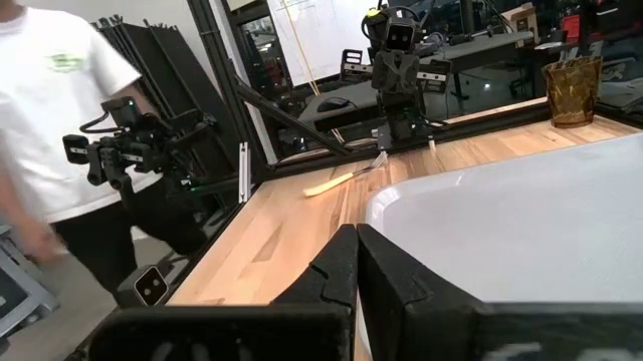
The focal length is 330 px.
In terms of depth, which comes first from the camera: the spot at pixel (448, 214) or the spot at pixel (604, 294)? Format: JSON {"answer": "spot at pixel (604, 294)"}
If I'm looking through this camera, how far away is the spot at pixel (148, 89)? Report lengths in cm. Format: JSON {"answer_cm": 263.3}
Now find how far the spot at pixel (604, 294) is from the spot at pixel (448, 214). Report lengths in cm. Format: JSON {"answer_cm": 19.5}
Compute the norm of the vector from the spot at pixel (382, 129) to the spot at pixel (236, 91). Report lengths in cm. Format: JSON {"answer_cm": 35.9}
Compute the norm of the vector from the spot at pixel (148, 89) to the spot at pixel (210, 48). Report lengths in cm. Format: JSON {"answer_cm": 231.8}
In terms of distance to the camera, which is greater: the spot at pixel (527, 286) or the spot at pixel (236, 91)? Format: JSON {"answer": "spot at pixel (236, 91)"}
